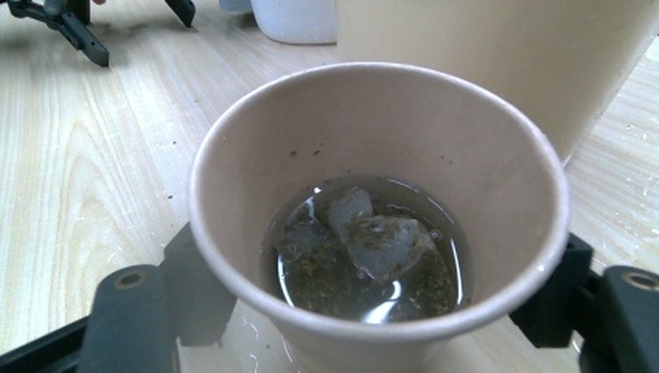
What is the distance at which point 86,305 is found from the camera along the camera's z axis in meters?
0.137

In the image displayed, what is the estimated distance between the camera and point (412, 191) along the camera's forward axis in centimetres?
10.8

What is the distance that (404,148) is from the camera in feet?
0.340

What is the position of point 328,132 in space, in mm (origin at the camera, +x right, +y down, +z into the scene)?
(0, -17, 103)

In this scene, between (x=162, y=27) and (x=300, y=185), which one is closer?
(x=300, y=185)

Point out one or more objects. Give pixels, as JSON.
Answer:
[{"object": "soaked tea bag", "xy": [370, 237]}, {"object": "paper cup", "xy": [376, 210]}]

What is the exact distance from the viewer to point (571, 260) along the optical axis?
0.214ft

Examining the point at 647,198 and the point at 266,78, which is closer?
the point at 647,198

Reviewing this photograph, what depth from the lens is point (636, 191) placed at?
164 millimetres

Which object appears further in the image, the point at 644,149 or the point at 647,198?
the point at 644,149

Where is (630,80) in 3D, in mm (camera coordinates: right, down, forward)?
(209, -74, 232)

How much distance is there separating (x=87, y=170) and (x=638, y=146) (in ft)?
1.028

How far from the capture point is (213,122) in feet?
0.731

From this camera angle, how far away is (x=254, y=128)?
8.6cm

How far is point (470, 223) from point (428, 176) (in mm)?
19

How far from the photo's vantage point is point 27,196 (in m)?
0.184

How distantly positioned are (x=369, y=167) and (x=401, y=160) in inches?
0.45

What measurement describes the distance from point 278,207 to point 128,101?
0.681 feet
